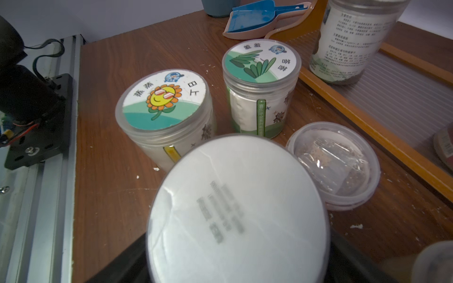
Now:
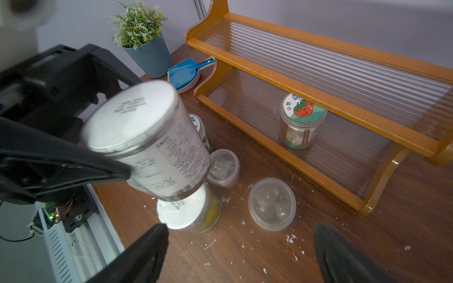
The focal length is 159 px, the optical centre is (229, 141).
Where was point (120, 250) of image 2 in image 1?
[65, 241]
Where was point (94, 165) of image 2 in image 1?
moved
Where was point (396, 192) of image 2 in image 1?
out of view
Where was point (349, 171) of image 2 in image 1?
out of view
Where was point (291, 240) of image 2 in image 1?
out of view
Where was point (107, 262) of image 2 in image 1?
[32, 254]
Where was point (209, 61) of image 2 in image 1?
[297, 7]
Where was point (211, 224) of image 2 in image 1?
out of view
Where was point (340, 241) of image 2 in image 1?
on the gripper
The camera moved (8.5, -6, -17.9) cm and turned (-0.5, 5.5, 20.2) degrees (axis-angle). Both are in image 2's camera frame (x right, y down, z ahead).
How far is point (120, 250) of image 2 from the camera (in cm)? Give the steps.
Same point in image 1: (65, 241)
Lens distortion: small, but non-square pixels can throw off triangulation
Depth ≈ 33.1 cm
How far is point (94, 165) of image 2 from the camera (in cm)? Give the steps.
Same point in image 1: it moved, so can't triangulate
Depth ≈ 12.5 cm
